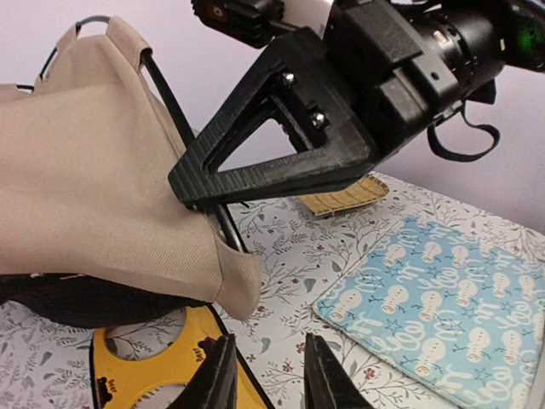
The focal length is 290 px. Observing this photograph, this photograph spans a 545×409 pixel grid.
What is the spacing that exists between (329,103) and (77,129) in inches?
5.40

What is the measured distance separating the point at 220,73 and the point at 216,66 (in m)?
0.019

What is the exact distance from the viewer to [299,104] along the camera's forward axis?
0.109m

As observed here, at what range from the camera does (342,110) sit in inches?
3.99

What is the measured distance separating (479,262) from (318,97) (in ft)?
1.621

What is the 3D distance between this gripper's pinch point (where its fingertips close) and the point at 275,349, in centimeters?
29.6

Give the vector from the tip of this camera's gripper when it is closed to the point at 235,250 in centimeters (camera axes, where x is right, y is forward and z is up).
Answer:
(-1.4, 1.8, 3.3)

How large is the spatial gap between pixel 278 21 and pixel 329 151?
8.3 cm

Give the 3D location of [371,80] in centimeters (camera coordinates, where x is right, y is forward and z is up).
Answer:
(3.5, 9.1, 4.2)

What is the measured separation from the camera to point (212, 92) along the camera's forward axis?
0.652 m

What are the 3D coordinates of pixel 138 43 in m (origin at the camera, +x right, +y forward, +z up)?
(-0.076, 0.139, 0.090)

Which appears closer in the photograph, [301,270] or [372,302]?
[372,302]

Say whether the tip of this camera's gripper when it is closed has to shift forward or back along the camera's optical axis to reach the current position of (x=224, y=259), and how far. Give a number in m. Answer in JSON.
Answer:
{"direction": "forward", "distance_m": 0.021}

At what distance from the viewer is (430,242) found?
48.5 centimetres

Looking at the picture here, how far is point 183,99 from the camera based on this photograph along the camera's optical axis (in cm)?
61.0

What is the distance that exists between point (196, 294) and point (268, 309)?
319 millimetres

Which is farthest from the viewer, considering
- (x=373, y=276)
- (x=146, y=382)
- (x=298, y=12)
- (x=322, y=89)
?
(x=373, y=276)

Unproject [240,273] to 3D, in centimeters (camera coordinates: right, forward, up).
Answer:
(-1.1, 11.1, -2.8)

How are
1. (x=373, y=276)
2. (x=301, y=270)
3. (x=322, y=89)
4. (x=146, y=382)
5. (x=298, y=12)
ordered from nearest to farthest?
(x=322, y=89)
(x=298, y=12)
(x=146, y=382)
(x=373, y=276)
(x=301, y=270)

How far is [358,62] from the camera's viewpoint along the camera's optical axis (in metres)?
0.094

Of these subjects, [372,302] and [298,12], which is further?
[372,302]

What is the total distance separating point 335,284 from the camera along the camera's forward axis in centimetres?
43.4

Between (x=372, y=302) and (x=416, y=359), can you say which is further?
(x=372, y=302)

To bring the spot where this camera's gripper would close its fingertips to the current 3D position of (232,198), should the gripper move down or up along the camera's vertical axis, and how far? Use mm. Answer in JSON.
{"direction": "up", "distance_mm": 53}

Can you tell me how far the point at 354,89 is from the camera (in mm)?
102

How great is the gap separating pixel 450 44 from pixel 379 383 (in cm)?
34.8

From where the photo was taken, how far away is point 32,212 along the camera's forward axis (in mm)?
109
